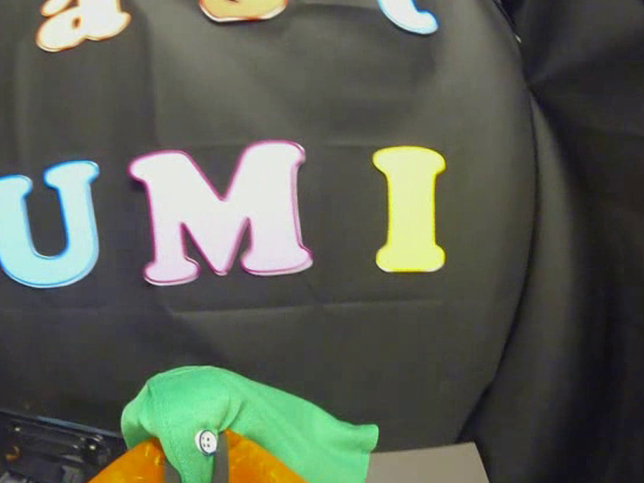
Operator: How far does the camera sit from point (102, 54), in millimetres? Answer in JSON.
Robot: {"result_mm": 665}
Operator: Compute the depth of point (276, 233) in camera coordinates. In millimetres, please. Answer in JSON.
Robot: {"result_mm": 795}
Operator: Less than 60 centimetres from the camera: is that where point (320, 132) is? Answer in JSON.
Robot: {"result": false}
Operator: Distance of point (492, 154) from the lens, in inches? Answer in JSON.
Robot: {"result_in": 32.7}
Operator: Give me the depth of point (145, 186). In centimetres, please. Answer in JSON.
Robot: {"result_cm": 73.4}
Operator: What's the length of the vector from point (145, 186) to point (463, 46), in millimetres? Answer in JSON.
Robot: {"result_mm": 853}
